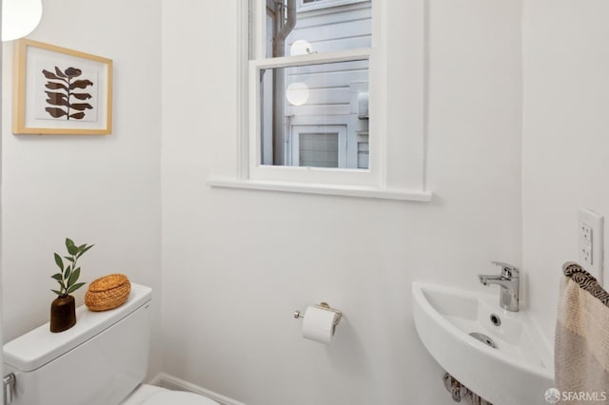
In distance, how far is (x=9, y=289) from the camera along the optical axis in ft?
3.65

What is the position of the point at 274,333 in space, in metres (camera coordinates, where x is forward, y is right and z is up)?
(1.47, -0.14, -0.59)

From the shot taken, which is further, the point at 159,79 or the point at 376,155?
the point at 159,79

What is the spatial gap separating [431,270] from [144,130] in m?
1.43

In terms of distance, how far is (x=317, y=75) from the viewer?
1.44 metres

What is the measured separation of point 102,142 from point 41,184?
295mm

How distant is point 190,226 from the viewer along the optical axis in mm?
1632

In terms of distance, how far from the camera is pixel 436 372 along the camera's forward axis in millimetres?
1202

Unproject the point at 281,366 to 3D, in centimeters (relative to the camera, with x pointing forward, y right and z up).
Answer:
(147, -10, -74)

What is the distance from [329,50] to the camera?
55.5 inches

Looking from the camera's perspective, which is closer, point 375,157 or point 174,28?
point 375,157

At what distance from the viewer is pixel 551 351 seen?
2.82ft

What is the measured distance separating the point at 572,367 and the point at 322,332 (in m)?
0.86

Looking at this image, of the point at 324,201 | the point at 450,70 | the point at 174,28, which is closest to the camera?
the point at 450,70

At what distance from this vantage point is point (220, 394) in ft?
5.26

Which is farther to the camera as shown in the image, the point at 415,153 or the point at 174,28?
the point at 174,28

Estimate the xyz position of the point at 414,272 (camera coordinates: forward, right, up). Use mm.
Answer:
(1229, 414, -264)

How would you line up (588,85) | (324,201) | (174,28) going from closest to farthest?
(588,85) < (324,201) < (174,28)

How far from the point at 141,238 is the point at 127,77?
2.46 ft

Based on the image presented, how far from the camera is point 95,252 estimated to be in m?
1.39

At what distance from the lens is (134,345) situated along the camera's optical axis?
1251 millimetres

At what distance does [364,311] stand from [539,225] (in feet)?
2.22

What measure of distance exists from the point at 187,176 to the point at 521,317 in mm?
1490
